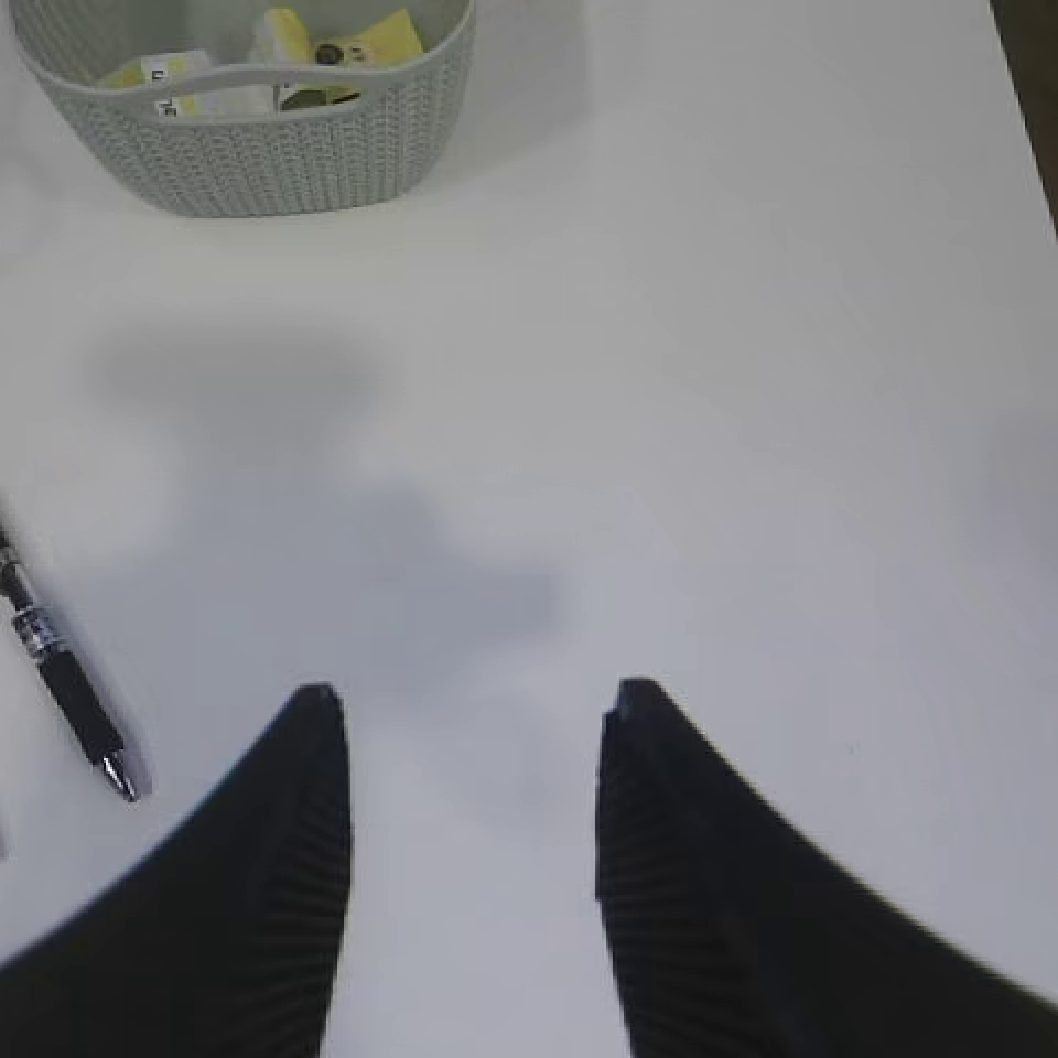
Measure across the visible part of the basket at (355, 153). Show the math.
Physical size: about 13.2 cm
Opposite edges: (56, 108), (459, 108)
Size in the image = 459 - 56 = 403 px
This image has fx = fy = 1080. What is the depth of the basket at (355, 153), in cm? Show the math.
Distance from the camera = focal length * physical size / size in the image = 1080 * 13.2 / 403 = 35.4 cm
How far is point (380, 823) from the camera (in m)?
0.352
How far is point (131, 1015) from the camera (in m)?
0.062
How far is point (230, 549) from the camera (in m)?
0.380
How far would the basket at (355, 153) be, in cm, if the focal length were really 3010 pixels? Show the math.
Distance from the camera = focal length * physical size / size in the image = 3010 * 13.2 / 403 = 98.6 cm
